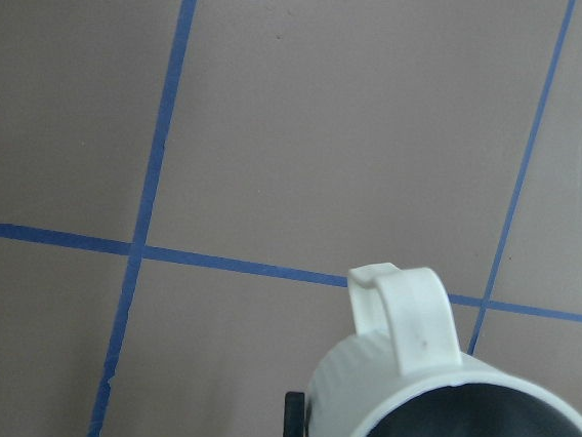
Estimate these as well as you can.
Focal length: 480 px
i need the depth for the spot at pixel (421, 350)
[centimeters]
Answer:
13.6
Based on this photo, what's the distance between the spot at pixel (158, 118) and the spot at pixel (271, 389)? [centimeters]
Answer:
25.3
Estimate the distance between the camera and the spot at pixel (158, 118). [centimeters]
Answer:
34.4
Distance of the spot at pixel (278, 285) from the lens? [centimeters]
Answer:
41.4
Please tell me the depth of the spot at pixel (320, 38) as seen from the camera. [centimeters]
Answer:
39.4
